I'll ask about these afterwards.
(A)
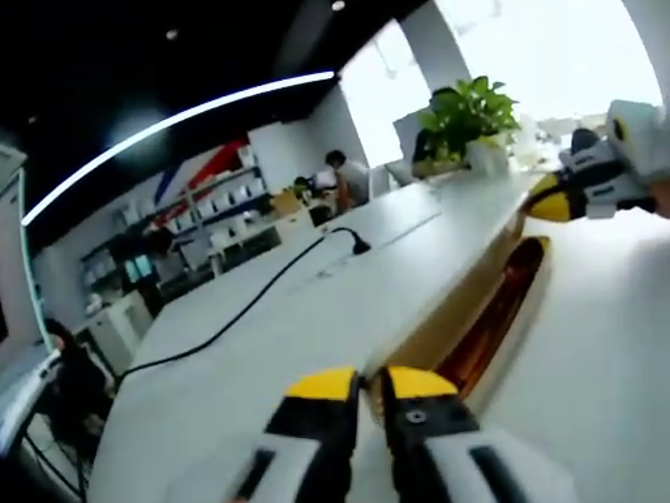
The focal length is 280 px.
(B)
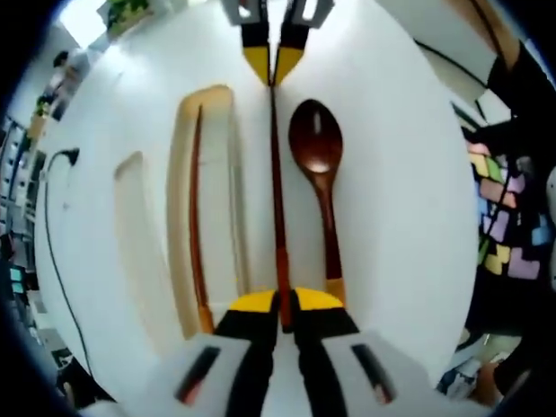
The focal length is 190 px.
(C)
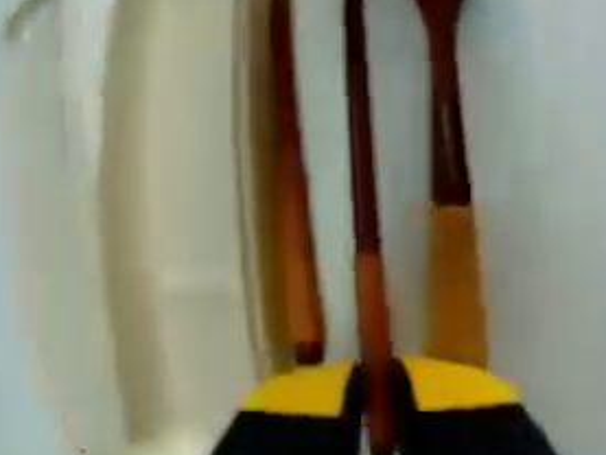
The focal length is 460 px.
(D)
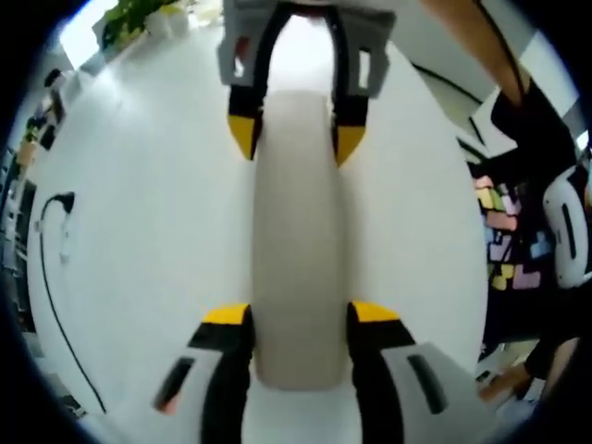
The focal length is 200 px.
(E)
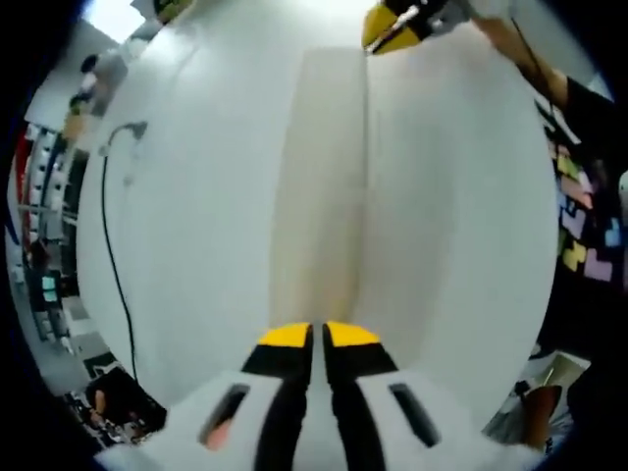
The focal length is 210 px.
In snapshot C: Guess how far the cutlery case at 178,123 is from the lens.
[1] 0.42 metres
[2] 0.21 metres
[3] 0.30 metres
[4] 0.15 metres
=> 4
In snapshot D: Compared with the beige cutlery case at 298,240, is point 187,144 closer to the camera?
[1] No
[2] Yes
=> 1
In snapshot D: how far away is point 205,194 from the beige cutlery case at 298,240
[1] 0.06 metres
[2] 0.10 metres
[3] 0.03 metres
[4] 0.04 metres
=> 2
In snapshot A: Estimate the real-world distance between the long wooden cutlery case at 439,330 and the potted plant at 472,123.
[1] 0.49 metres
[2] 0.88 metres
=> 2
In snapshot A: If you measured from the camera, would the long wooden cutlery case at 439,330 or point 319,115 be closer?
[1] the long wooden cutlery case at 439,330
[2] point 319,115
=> 1
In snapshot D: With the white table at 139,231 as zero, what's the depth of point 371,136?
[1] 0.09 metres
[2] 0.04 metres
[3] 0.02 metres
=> 2
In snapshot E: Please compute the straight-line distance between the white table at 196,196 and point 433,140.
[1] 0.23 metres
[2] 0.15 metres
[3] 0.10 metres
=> 1
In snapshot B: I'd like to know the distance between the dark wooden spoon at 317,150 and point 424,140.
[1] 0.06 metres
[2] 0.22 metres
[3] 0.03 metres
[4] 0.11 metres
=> 4
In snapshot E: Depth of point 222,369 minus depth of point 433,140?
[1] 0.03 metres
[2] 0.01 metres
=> 1
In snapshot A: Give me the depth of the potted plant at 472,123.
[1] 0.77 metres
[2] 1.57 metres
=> 1
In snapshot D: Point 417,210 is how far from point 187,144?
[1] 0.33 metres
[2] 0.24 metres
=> 2
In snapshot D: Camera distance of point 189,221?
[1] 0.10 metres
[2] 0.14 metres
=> 2
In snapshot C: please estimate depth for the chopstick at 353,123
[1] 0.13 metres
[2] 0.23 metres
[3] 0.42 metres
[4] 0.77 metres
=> 1
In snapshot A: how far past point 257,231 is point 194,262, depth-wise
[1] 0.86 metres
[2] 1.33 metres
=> 1
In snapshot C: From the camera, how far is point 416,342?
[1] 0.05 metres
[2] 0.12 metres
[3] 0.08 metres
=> 2
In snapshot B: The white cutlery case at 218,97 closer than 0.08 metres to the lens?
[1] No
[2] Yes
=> 1
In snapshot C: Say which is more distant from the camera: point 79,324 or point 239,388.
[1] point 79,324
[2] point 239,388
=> 1
